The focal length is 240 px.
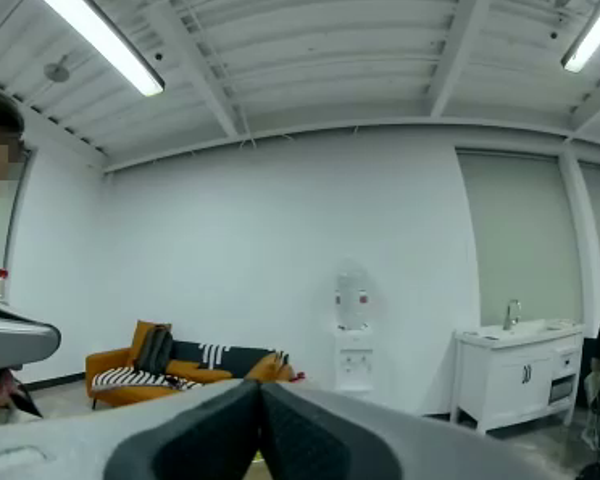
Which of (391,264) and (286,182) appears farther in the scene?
(286,182)

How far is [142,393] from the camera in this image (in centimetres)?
138.8

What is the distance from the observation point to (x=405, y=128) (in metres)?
2.37

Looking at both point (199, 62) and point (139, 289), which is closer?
point (199, 62)

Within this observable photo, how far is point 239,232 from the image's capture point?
7.506 feet

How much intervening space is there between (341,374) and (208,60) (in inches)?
103.70

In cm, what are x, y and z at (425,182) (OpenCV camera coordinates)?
(117.6, -53.9, 221.9)

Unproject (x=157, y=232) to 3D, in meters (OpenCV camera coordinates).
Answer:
(-1.561, -0.101, 2.392)

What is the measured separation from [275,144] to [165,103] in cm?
116.3

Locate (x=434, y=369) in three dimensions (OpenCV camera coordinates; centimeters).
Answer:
(119.8, 108.2, 186.2)

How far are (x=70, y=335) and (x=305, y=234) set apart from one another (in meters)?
2.89

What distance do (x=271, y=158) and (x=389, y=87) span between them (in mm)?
1304

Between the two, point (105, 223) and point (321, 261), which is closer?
point (321, 261)

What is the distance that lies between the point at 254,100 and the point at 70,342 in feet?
10.91

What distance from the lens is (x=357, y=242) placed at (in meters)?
2.16

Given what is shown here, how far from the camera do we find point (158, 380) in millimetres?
1593

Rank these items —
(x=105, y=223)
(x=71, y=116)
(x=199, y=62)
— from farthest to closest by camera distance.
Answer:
(x=105, y=223) → (x=71, y=116) → (x=199, y=62)

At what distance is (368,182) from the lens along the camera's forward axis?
2270mm

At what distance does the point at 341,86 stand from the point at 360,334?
6.847 feet

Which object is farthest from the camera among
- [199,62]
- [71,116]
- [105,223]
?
[105,223]

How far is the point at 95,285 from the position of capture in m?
2.33

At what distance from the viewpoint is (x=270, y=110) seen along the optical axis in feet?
7.48

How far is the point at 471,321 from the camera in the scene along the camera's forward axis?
191.9 centimetres
